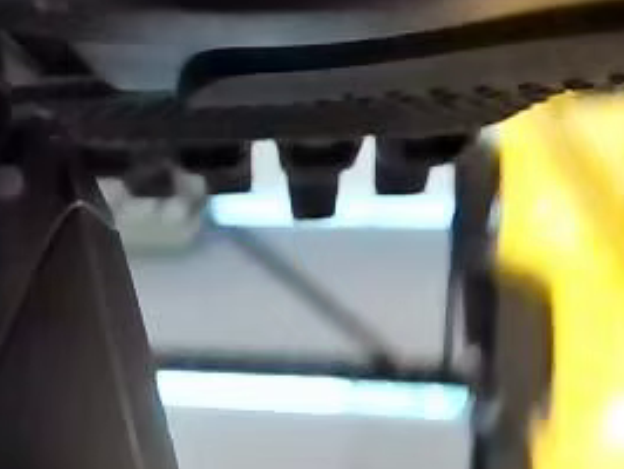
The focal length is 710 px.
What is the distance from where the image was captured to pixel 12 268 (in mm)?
59

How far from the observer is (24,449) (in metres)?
0.058

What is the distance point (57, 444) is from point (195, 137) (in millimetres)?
38

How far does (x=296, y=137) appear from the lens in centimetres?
8.3

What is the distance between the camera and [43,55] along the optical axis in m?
0.063

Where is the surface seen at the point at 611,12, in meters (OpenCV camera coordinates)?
(0.025, -0.019, 0.064)

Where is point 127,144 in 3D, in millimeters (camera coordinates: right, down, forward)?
(-22, -11, 81)

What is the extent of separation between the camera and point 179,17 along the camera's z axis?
5.6 centimetres

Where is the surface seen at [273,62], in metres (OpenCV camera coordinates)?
(-0.004, -0.016, 0.067)

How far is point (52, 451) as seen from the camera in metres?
0.060

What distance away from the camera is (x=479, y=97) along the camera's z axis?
0.075 metres

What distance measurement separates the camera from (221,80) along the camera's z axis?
0.069 metres

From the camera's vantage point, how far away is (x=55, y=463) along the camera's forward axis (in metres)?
0.061
